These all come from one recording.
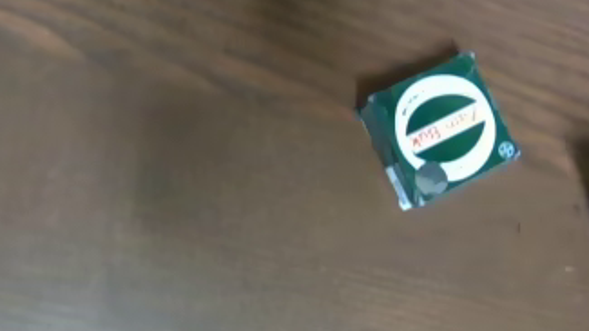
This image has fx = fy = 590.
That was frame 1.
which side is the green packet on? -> right
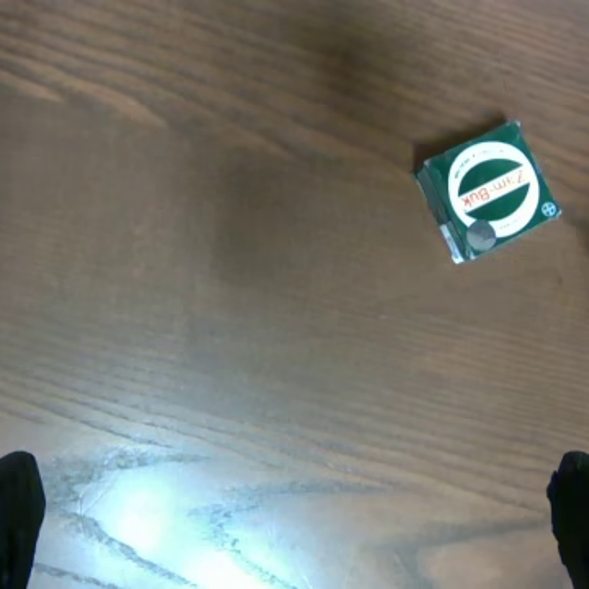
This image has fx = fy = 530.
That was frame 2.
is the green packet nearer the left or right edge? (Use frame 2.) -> right
